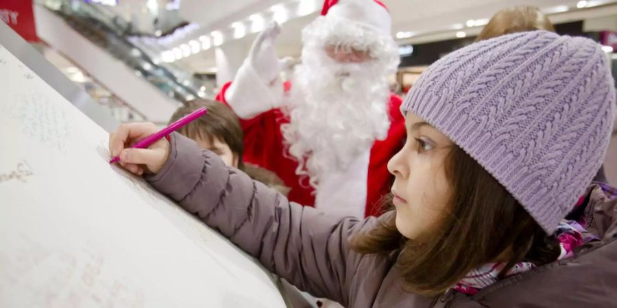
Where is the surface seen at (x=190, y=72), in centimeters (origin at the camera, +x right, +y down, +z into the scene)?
(-244, -169, 812)

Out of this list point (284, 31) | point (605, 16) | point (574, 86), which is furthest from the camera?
point (284, 31)

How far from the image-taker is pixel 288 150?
5.00ft

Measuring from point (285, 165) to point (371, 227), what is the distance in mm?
747

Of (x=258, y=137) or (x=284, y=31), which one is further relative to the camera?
(x=284, y=31)

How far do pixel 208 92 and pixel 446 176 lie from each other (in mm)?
7161

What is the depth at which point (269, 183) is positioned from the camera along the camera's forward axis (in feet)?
3.94

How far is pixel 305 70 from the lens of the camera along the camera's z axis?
1.67 m

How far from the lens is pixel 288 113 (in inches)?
61.5

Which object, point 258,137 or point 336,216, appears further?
point 258,137

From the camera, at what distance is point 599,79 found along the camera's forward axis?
55cm

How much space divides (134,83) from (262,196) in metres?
6.14

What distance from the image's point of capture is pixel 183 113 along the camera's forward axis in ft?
4.02

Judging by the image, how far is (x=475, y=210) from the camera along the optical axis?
59 cm

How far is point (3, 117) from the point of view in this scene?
433 millimetres

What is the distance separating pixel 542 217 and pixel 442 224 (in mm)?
141

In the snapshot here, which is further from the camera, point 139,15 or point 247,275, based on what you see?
point 139,15

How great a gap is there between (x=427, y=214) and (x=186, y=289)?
375mm

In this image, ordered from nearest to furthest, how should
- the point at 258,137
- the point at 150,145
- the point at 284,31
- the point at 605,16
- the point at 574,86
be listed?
1. the point at 574,86
2. the point at 150,145
3. the point at 258,137
4. the point at 605,16
5. the point at 284,31

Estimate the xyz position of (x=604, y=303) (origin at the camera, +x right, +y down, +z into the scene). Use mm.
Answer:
(392, 198, 521)

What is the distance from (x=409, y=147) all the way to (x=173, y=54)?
510 inches

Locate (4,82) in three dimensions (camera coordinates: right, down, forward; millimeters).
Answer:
(-389, -92, 503)

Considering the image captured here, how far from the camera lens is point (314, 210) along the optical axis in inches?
35.1
